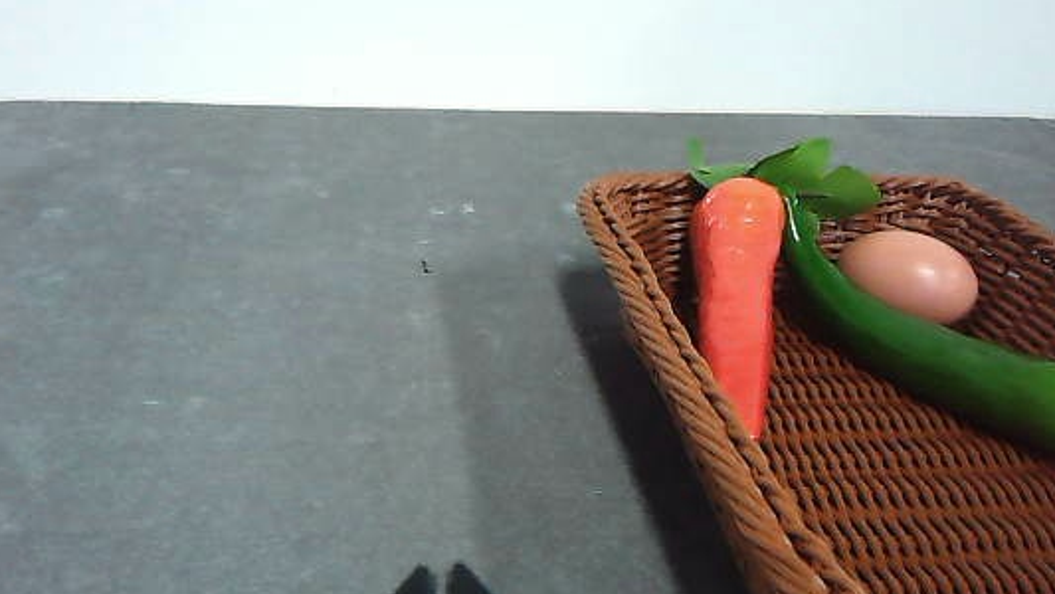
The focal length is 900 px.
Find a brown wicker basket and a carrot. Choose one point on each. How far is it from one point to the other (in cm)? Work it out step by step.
Brown wicker basket: pixel (903, 573), depth ~ 27.8 cm
Carrot: pixel (743, 294), depth ~ 35.1 cm
Offset in the image plane ~ 9.6 cm
Depth offset = 35.1 - 27.8 = 7.3 cm
Distance = sqrt(offset in the image plane**2 + depth offset**2) = sqrt(9.6**2 + 7.3**2) = 12.1 cm
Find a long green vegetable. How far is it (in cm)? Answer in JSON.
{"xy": [933, 359], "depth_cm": 34.8}
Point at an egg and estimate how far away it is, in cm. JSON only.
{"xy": [907, 276], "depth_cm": 38.8}
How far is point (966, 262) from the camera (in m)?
0.394
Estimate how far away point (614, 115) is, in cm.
71.4
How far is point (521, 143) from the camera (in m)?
0.650
